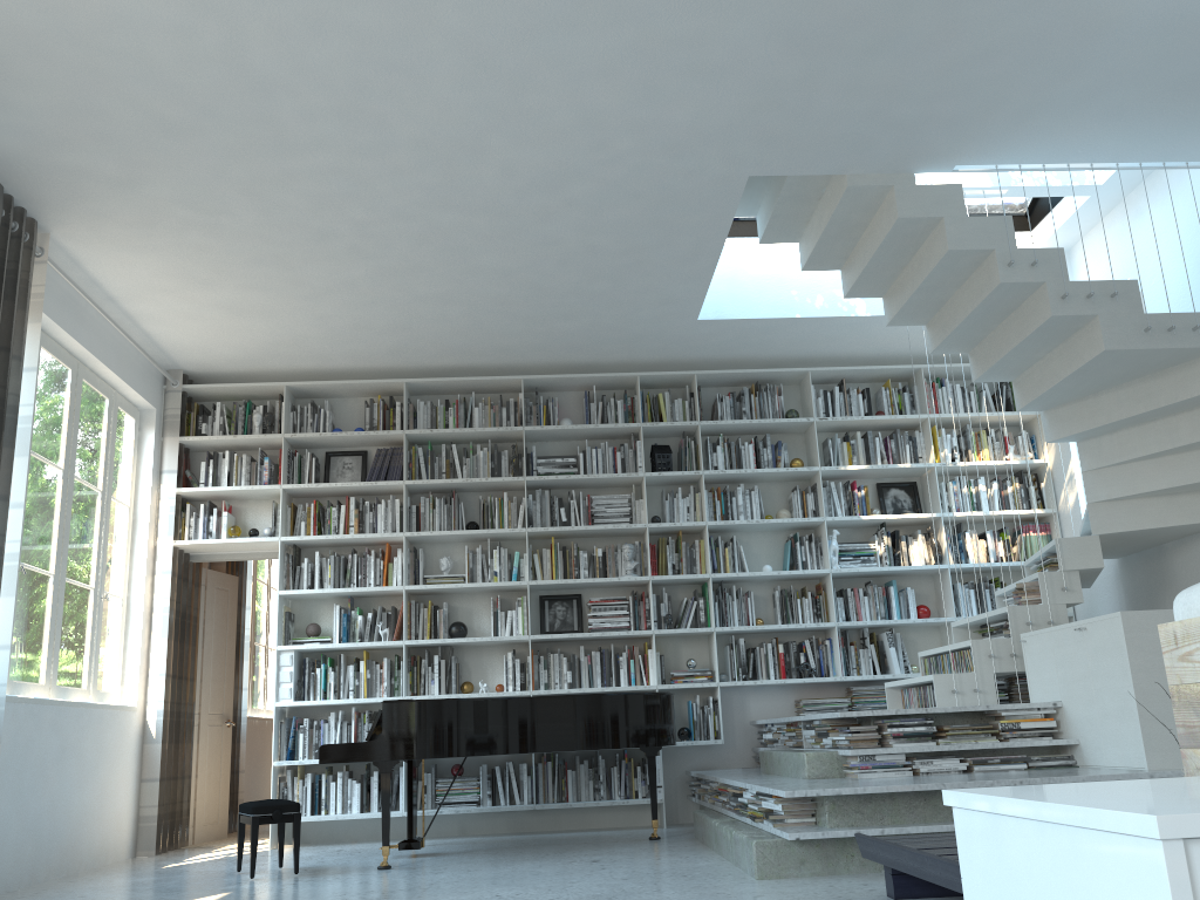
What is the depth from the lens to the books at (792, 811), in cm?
452.6
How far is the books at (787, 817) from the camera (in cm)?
452.0
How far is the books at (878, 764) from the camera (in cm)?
496.7
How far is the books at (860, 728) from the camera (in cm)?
522.3
